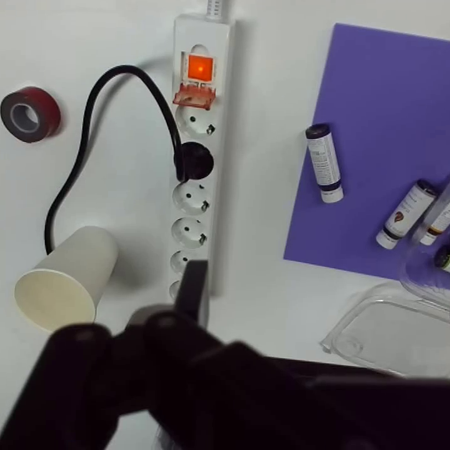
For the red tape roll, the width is 5.7 cm.
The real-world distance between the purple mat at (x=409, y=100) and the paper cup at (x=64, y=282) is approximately 37.9 cm.
